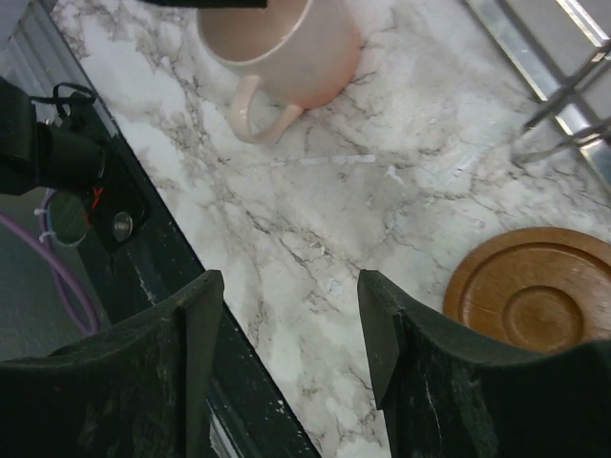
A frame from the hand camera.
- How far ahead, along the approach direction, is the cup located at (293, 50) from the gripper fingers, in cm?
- 14.0 cm
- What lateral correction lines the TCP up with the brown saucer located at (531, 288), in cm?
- right: 14.0 cm
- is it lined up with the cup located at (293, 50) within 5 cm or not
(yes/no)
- yes
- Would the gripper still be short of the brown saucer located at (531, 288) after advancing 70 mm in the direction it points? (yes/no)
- no
